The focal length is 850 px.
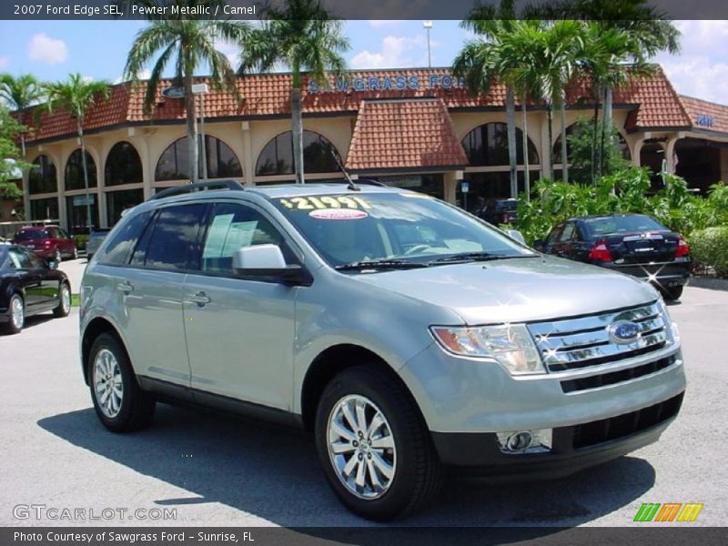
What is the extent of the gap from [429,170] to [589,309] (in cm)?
3193

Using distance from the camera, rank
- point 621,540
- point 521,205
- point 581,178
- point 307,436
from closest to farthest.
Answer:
point 621,540, point 307,436, point 521,205, point 581,178

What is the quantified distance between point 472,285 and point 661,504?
161 centimetres

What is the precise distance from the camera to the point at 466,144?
4031cm

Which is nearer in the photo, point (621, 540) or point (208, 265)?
point (621, 540)

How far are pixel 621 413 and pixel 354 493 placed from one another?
4.91 ft

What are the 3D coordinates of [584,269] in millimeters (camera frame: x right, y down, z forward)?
(1336, -19, 5133)

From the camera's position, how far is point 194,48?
31375 millimetres

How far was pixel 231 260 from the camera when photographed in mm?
5770

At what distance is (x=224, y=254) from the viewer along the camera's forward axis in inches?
231

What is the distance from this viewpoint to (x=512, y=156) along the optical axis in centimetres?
3691

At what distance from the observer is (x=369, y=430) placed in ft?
15.0

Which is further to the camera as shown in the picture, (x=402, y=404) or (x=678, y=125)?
(x=678, y=125)

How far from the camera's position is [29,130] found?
4559cm

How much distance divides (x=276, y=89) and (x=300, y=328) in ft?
114

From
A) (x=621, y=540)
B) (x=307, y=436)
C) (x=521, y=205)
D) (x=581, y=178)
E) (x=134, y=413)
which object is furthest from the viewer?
(x=581, y=178)

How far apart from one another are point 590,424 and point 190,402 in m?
2.94

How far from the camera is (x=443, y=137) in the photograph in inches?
1446

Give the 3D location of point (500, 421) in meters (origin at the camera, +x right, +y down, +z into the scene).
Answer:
(0.67, 0.73, 4.18)

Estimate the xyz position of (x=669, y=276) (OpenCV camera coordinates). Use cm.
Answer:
(495, 5, 1374)

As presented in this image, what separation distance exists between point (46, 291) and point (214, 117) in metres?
23.6

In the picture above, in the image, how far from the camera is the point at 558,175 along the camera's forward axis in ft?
134

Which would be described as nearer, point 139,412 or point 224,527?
point 224,527
